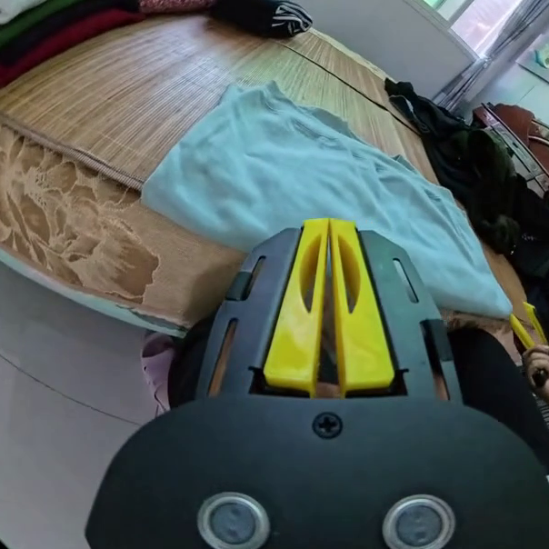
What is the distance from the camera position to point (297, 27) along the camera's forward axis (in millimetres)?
1037

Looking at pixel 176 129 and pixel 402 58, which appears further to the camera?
pixel 402 58

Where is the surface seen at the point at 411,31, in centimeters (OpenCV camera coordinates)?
(175.7, -336.3, 211.0)

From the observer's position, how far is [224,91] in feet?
1.98

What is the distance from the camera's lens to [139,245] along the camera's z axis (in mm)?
413

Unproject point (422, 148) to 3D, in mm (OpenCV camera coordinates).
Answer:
(815, -695, 1143)

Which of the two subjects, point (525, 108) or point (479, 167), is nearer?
point (479, 167)

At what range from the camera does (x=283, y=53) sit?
0.95 m

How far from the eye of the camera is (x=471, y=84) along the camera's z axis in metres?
2.41

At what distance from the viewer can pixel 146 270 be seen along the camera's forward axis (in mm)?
442

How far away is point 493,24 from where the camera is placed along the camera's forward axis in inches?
61.09

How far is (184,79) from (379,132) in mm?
833

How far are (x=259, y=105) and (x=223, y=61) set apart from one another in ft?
1.43

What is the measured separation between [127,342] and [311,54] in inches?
70.63

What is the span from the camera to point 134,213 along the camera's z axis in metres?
0.39

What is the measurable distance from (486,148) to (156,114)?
151.3 centimetres

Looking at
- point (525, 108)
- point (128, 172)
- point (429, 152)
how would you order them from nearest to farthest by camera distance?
point (128, 172) < point (429, 152) < point (525, 108)

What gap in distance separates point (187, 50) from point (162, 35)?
0.483 feet

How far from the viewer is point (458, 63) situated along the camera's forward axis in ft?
7.43

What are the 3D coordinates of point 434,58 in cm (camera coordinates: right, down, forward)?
(224.7, -314.9, 232.8)

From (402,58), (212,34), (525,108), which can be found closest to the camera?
(212,34)

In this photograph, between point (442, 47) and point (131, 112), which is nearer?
point (131, 112)

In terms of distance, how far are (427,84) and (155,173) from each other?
4.37 m
